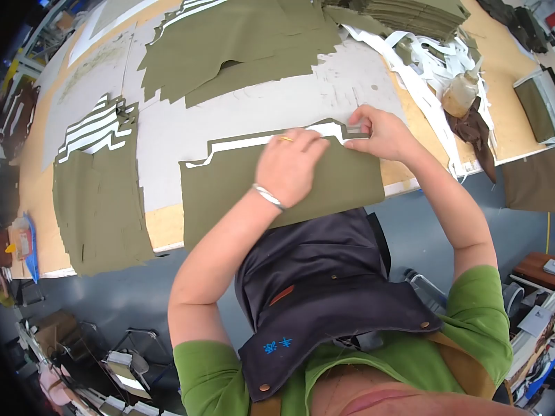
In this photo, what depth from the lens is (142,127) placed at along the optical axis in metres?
0.373

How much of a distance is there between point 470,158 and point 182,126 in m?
0.608

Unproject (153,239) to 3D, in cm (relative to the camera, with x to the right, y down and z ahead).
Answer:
(-24.5, 6.2, 36.9)

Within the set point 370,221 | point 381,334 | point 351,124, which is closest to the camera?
point 381,334

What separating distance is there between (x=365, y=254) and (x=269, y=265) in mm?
210

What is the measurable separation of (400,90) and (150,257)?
0.608m

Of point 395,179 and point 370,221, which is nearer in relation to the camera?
point 395,179

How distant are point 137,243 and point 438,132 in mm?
656

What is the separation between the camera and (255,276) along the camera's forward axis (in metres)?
0.457

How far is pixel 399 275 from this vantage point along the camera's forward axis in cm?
104.1

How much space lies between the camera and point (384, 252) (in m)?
0.427

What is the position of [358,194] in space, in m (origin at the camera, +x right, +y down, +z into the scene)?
(0.138, -0.022, 0.348)

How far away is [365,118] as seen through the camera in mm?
322

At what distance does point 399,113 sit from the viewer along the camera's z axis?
1.082 feet

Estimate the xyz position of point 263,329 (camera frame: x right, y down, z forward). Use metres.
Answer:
(-0.023, 0.175, 0.273)

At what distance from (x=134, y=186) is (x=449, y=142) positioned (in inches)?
25.79

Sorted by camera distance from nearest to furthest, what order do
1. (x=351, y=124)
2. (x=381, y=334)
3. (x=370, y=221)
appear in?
(x=381, y=334) < (x=351, y=124) < (x=370, y=221)

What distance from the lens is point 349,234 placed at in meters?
0.448

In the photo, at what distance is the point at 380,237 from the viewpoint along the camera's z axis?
45.2 cm

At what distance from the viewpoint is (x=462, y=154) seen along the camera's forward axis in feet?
1.049

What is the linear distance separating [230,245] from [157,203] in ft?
0.698

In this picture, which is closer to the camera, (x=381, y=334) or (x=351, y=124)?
(x=381, y=334)
